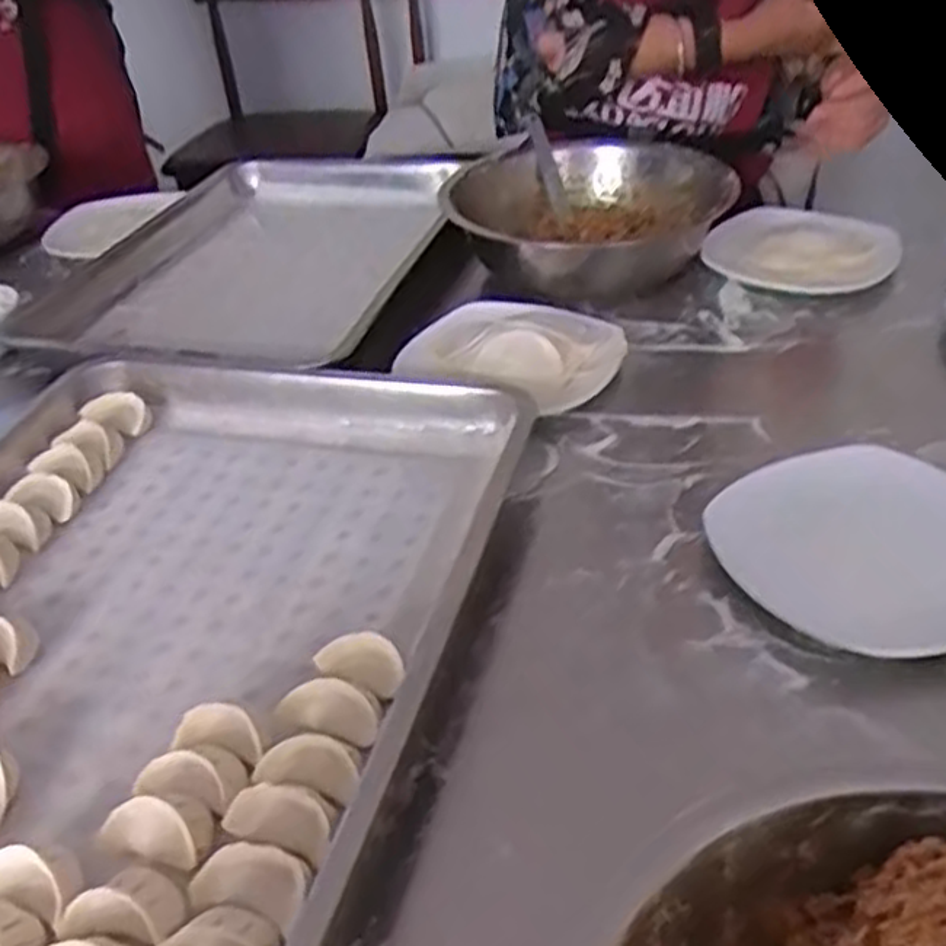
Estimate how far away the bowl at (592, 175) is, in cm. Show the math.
Edges: (438, 198), (738, 198)
True span: about 31.6 cm
Apparent span = 738 - 438 = 300 px
Focal length: about 960 px
Depth = focal length * true span / apparent span = 960 * 31.6 / 300 = 101.1 cm
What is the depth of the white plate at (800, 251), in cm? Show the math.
Edges: (704, 241), (898, 264)
True span: about 19.8 cm
Apparent span = sqrt((898 - 704)^2 + (264 - 241)^2) = 195 px
Depth = focal length * true span / apparent span = 960 * 19.8 / 195 = 97.5 cm
